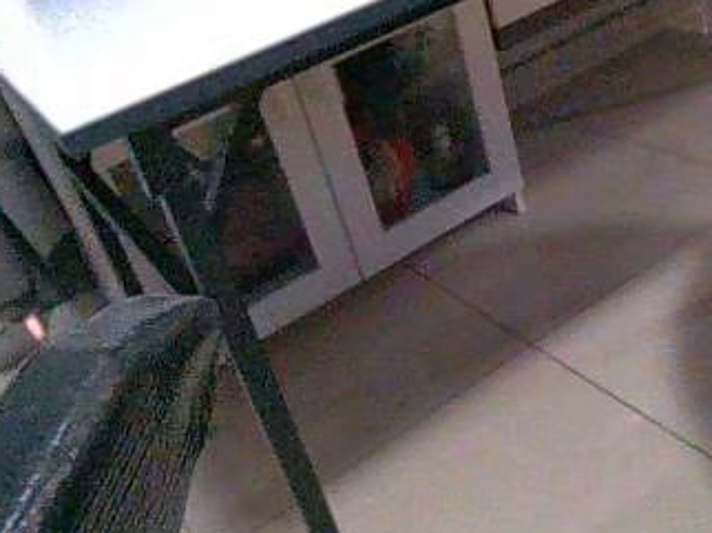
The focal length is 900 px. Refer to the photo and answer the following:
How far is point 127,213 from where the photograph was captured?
2.975ft

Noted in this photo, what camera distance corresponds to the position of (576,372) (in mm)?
1196

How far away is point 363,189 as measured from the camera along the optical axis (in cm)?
137.1

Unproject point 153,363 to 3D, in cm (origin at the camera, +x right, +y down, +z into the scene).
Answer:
(-1.7, 0.8, 8.1)

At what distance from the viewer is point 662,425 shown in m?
1.079

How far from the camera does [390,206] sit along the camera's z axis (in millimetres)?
1422

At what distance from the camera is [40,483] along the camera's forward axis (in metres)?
0.066

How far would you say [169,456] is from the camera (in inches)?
3.41

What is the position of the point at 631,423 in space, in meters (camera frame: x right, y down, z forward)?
(0.339, 0.193, 1.096)

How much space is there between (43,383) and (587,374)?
3.831 ft

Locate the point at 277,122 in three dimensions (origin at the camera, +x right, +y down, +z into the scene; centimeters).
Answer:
(-10.7, -19.9, 126.1)

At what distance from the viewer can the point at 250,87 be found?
0.555 metres

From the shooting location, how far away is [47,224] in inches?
53.02
